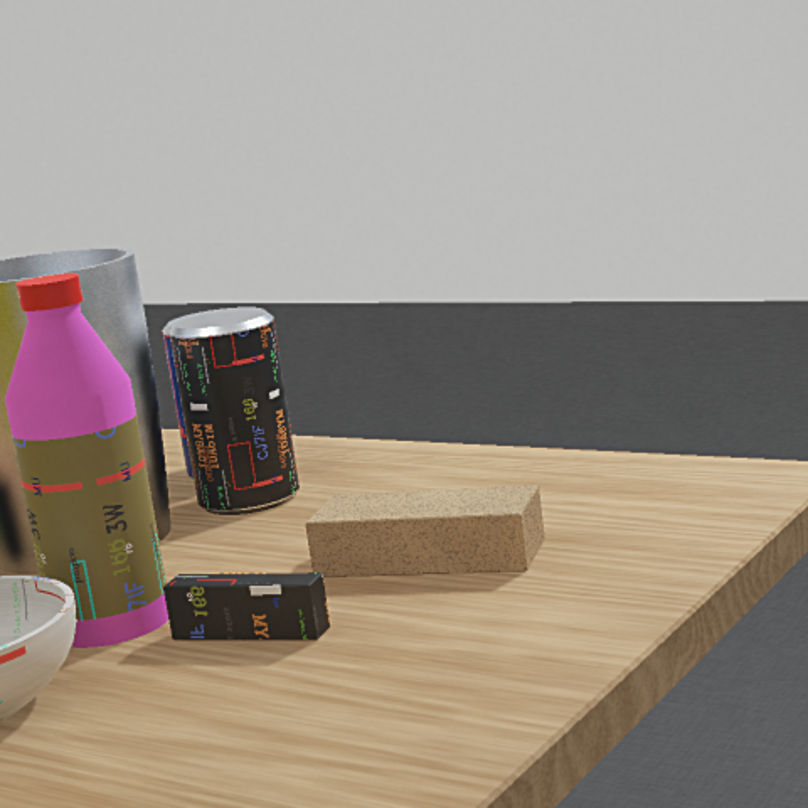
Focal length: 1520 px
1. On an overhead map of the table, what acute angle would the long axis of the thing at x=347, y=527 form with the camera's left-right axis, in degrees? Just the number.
16
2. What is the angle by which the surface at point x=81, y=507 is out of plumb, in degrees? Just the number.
0
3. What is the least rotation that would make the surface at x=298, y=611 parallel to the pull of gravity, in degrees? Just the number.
0
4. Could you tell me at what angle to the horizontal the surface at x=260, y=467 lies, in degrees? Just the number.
90
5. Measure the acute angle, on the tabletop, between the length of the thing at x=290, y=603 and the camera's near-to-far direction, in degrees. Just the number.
69
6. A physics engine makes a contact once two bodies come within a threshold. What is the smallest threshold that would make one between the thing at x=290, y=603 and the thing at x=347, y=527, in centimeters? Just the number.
6.8
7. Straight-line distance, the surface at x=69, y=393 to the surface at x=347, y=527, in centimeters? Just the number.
16.7
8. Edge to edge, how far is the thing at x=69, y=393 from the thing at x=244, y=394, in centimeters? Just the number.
14.0
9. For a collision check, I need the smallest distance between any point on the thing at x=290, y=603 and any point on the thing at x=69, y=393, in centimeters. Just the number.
1.6
